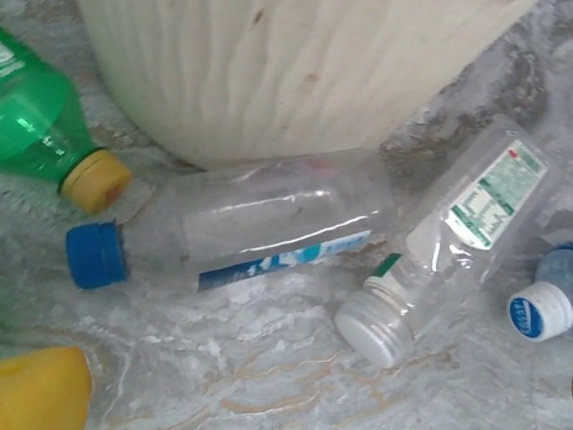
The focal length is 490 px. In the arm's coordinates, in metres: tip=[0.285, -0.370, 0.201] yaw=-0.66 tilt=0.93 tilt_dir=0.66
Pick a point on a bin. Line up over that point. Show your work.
Bin: at (292, 17)
Going straight down, the gripper lands at: (221, 401)
Gap right in the image ~ -0.006 m, after correcting for the viewing angle (in raw pixels, the point is right of the landing spot)
Gap up in the image ~ 0.106 m
Image right, in the arm's axes = (cos(yaw), sin(yaw)) = (cos(-0.66), sin(-0.66)) = (0.790, -0.613)
Image up, in the arm's axes = (-sin(yaw), cos(yaw)) = (0.613, 0.790)
Move = gap right * image right + gap up * image up = -0.006 * (0.790, -0.613) + 0.106 * (0.613, 0.790) = (0.060, 0.087) m
Goal = tip + move = (0.285, -0.370) + (0.060, 0.087) = (0.345, -0.283) m
Distance to move = sqrt(0.060**2 + 0.087**2) = 0.106 m
Lined up before moving (within 0.02 m)? 0.106 >= 0.02, so no
